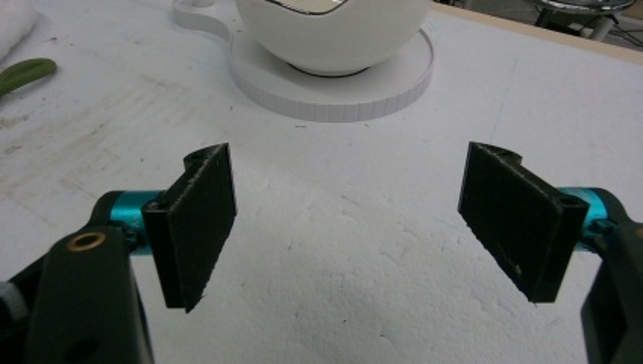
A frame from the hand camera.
Say the depth of the spot at pixel (354, 102). (Unit: inches) No need to be exact.
9 inches.
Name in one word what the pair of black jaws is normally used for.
Gripping
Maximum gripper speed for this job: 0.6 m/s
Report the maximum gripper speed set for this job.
0.6 m/s
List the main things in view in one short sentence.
A white bowl-like vessel on a round white board, a green object at the left edge, and two black gripper jaws over a scuffed white surface.
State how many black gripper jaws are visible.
Two jaws
What is the depth value of the white foam table cover at pixel (364, 251), in inches? No need to be exact.
6 inches.
